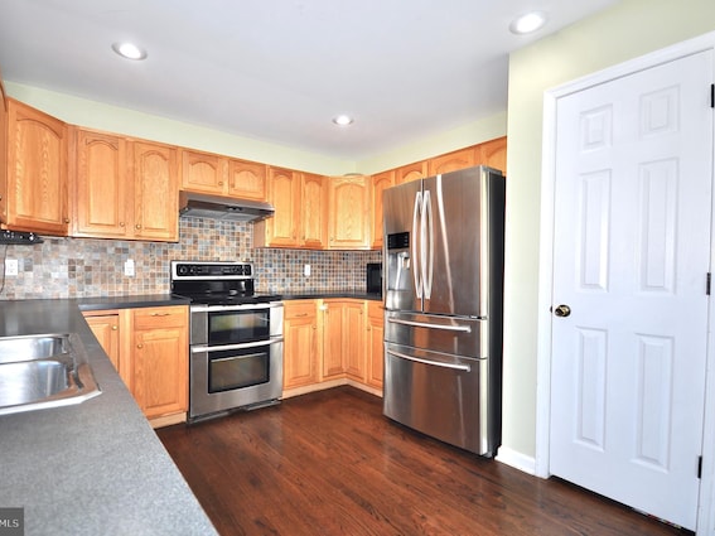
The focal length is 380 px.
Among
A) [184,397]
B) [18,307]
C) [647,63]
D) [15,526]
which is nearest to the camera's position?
[15,526]

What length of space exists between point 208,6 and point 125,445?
78.8 inches

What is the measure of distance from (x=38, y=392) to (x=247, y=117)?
8.62ft

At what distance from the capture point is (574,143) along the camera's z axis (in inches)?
80.1

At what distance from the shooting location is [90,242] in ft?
9.41

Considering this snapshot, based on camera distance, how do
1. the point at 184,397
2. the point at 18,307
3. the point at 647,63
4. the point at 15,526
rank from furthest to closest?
the point at 184,397 → the point at 18,307 → the point at 647,63 → the point at 15,526

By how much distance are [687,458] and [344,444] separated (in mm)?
1731

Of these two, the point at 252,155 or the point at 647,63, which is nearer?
the point at 647,63

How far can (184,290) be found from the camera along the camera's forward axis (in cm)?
326

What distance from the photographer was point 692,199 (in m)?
1.68

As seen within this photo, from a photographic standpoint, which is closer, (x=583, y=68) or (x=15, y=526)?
(x=15, y=526)

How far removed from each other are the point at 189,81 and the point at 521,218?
7.59ft

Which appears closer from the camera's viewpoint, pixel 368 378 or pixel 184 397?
pixel 184 397

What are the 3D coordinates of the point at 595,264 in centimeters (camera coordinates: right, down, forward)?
(119, -2, 197)

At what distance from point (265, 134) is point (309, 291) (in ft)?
5.45

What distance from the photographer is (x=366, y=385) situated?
140 inches

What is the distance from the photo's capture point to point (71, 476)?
1.61ft

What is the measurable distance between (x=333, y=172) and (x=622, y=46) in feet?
9.56

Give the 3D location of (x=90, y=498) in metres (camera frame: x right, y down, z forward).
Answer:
(-0.32, 0.28, 0.45)

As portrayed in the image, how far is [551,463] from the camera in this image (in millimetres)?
2117

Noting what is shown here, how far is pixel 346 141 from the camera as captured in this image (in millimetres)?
3815

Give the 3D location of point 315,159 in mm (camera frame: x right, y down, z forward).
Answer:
(-467, -1197, 4186)

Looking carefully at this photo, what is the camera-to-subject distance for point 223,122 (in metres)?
3.25
